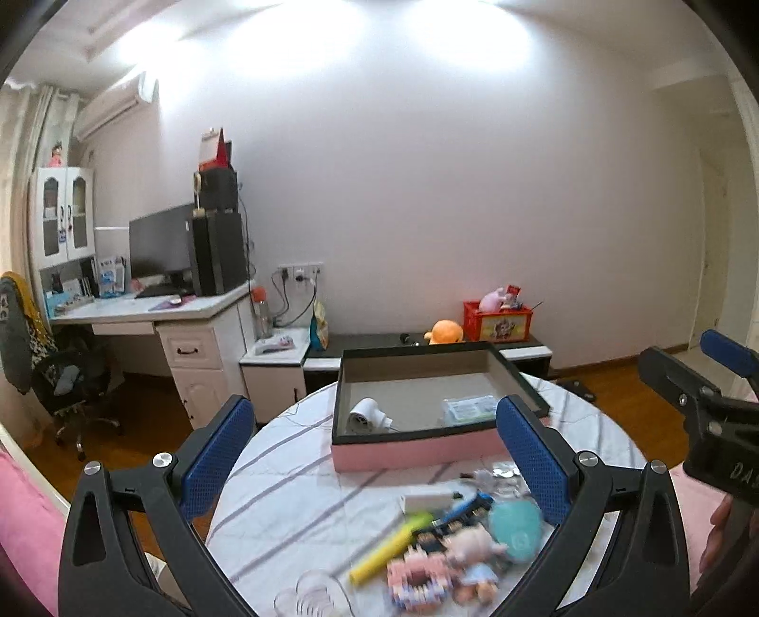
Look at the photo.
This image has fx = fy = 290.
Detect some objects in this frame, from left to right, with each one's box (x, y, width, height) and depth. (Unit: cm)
black computer monitor: [130, 204, 64, 80], 124.8 cm
pink open box: [332, 342, 217, 130], 49.4 cm
yellow tube: [349, 513, 85, 73], 19.4 cm
orange plush toy: [425, 320, 38, 25], 126.7 cm
pink plush toy: [443, 524, 65, 44], 17.6 cm
red plastic basket: [463, 300, 70, 43], 133.3 cm
pink plush toy: [479, 287, 28, 26], 135.0 cm
teal round pouch: [489, 499, 54, 64], 19.1 cm

